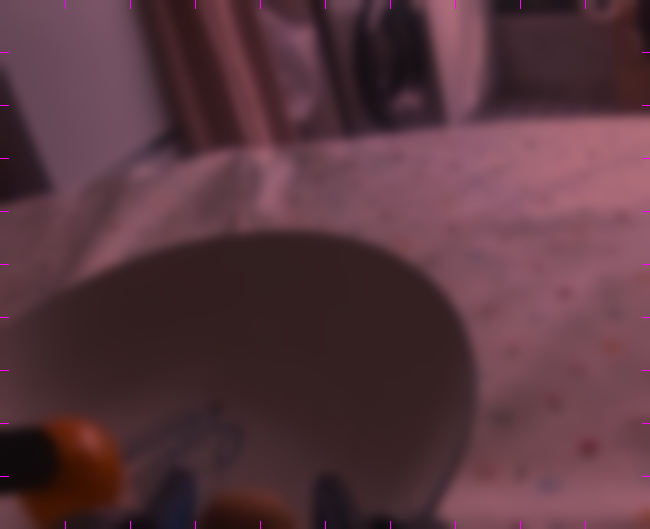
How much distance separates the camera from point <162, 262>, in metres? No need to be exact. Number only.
0.28

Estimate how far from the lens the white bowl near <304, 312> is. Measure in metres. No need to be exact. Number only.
0.25

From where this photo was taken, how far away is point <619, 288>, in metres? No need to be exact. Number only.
0.26

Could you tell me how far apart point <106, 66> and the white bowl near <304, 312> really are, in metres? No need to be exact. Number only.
0.96

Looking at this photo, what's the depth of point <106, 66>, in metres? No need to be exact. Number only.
1.06

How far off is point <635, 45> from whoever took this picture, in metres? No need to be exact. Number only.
2.01

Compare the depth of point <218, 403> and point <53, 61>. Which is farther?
point <53, 61>

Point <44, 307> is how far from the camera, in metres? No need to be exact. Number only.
0.27

